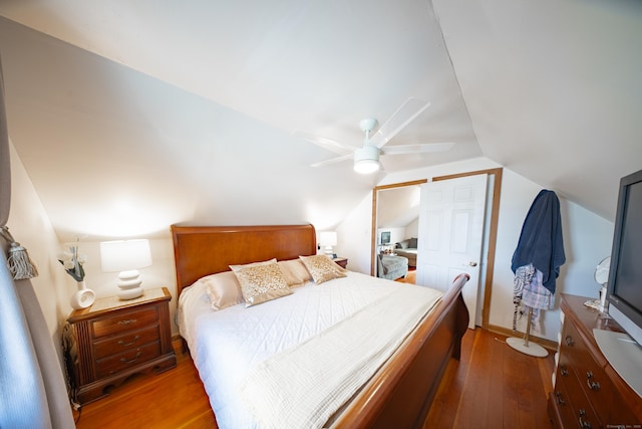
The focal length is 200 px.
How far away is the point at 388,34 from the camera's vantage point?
3.01 feet

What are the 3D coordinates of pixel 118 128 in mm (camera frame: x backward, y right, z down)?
(-1345, -1364, -582)

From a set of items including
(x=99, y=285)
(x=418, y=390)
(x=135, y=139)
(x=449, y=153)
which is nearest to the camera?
(x=418, y=390)

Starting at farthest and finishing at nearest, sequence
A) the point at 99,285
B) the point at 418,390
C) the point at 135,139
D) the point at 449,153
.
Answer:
the point at 449,153
the point at 99,285
the point at 135,139
the point at 418,390

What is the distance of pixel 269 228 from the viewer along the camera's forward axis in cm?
293

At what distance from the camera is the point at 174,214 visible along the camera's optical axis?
210 cm

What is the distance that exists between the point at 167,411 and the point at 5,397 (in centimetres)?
119

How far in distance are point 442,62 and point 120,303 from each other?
299 cm

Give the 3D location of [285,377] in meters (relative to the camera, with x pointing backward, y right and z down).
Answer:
(-0.98, -0.18, 0.80)

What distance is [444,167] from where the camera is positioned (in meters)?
2.87

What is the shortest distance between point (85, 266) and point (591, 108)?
369 centimetres

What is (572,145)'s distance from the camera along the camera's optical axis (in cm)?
120

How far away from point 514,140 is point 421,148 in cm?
82

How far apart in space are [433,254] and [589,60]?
8.47 ft

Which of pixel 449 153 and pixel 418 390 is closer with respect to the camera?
pixel 418 390

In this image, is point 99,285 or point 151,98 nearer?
point 151,98

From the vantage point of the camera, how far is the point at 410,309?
1.71m

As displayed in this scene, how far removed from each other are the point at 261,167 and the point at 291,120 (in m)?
0.68

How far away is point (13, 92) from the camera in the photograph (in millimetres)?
1032

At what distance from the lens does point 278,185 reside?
2.47 m

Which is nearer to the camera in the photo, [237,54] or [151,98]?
[237,54]

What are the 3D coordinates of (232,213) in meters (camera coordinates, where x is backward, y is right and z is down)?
(-2.49, -1.11, -0.01)

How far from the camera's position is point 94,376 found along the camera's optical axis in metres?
1.60
